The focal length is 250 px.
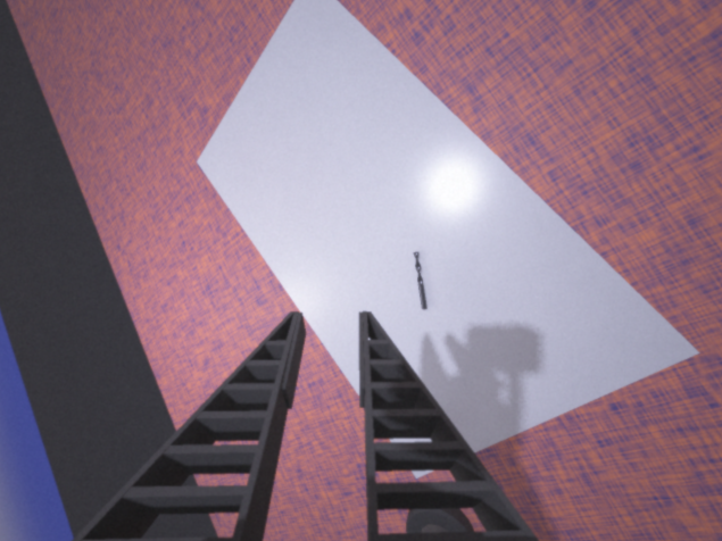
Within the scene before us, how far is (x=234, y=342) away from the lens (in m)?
0.48

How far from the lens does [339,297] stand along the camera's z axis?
386 millimetres

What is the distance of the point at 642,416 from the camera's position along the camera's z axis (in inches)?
10.23

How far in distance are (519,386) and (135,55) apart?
914mm

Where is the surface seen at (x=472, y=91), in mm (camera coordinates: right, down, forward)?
(130, -209, 297)

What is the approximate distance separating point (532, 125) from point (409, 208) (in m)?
0.15

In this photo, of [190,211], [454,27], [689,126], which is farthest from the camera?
[190,211]

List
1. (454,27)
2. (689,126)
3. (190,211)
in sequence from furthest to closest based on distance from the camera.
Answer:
(190,211) > (454,27) > (689,126)

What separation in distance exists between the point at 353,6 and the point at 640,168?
395 millimetres

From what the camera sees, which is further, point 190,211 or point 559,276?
point 190,211

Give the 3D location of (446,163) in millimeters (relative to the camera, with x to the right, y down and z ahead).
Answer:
(105, -132, 313)

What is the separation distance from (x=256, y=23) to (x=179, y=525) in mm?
2846

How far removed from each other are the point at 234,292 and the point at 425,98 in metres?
0.43

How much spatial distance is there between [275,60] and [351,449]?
0.62m

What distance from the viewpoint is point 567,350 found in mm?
280

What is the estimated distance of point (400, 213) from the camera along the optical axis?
0.34 metres

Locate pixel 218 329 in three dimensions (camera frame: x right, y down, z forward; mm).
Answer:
(-278, 115, 498)

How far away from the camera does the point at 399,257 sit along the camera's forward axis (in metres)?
0.34

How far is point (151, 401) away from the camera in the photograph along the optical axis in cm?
181.8

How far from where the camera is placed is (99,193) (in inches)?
24.77

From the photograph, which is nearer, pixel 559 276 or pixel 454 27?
pixel 559 276

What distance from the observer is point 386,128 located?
0.34 m
